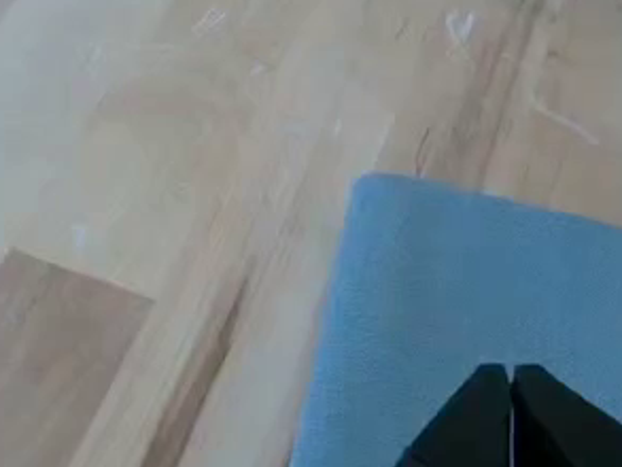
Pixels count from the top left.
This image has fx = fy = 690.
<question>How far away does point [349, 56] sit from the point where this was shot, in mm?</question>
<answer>241 mm</answer>
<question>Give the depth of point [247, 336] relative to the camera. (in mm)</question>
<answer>196 mm</answer>
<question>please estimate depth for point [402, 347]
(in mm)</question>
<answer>192 mm</answer>
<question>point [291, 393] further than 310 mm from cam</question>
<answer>No</answer>
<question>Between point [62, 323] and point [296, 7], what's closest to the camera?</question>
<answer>Point [62, 323]</answer>
